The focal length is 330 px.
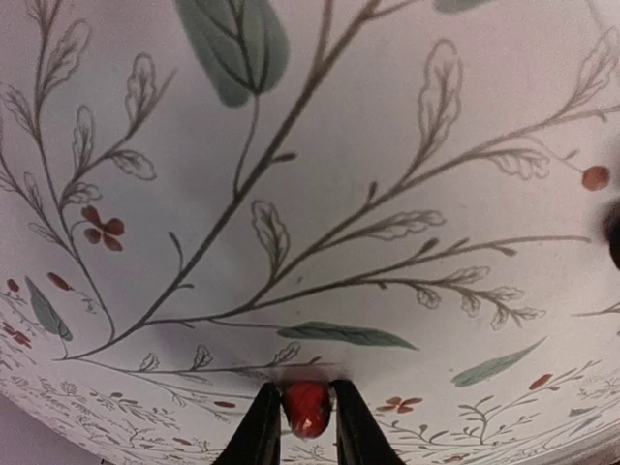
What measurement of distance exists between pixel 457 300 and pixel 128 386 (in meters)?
0.12

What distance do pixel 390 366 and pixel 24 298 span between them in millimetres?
123

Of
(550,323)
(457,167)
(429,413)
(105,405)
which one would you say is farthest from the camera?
(105,405)

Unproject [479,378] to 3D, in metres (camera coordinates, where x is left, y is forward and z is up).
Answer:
(-0.054, 0.087, -0.047)

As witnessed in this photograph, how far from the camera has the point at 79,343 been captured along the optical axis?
9.6 cm

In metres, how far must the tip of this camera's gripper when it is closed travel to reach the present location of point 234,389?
0.03

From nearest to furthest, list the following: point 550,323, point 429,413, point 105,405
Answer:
1. point 550,323
2. point 429,413
3. point 105,405

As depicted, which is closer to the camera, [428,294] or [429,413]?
[428,294]

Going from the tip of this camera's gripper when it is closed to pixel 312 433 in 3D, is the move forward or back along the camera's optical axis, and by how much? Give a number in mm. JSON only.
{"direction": "back", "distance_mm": 27}

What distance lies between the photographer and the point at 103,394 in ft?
0.41

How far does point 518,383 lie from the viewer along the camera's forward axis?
90 mm

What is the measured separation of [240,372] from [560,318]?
0.09m

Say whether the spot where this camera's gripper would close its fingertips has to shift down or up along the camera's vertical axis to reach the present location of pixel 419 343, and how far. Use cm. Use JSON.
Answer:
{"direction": "up", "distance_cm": 2.3}

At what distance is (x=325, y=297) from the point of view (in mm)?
69

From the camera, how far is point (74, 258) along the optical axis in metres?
0.07

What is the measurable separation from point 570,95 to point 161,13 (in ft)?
0.21

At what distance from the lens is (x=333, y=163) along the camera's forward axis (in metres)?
0.05

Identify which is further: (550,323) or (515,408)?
(515,408)

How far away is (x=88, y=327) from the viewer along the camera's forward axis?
0.289ft

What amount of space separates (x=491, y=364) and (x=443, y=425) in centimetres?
5.0

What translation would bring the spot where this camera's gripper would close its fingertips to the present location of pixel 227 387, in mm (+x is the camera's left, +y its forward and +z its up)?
(27, 5, -1)

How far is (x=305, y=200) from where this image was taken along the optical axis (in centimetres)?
5.5

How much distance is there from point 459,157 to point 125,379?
0.13 m

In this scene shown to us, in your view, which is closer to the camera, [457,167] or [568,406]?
[457,167]

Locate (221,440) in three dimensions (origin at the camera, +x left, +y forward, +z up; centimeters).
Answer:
(4.3, 13.9, -10.6)

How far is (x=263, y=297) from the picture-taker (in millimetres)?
70

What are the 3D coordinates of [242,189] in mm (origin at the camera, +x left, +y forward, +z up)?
(11, 55, 6)
